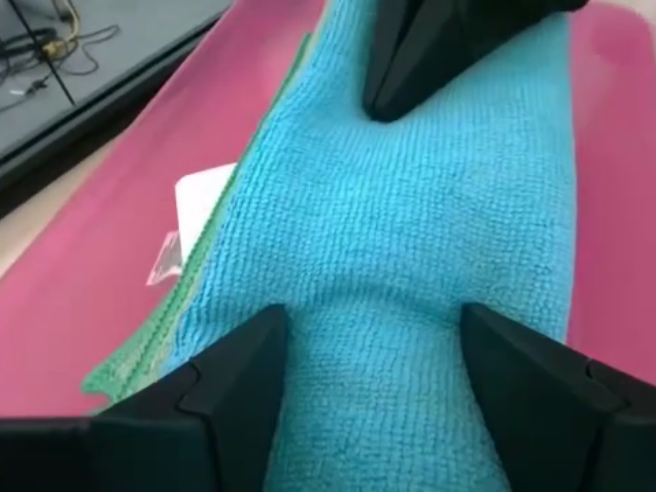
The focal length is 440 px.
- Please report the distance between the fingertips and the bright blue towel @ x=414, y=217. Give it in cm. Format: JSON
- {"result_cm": 3.1}
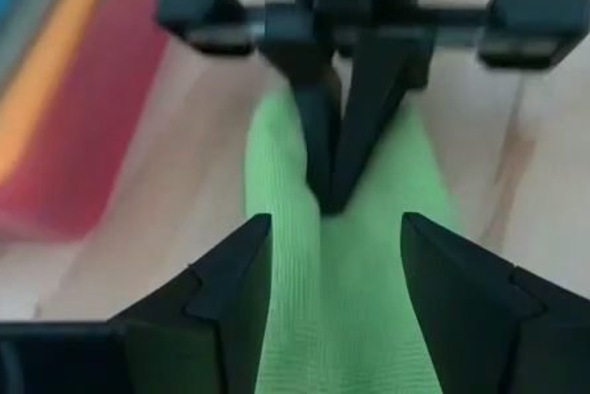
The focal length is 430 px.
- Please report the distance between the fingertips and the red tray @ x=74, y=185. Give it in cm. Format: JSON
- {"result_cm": 17.5}
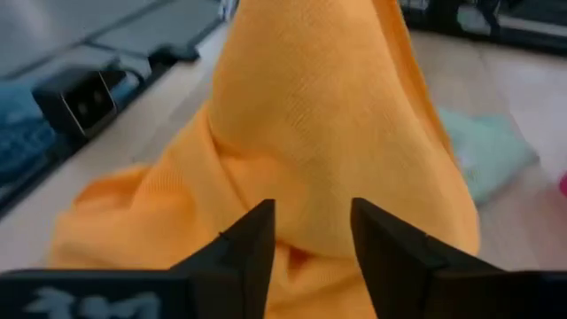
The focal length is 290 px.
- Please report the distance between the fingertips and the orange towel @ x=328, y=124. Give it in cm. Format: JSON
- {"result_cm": 4.5}
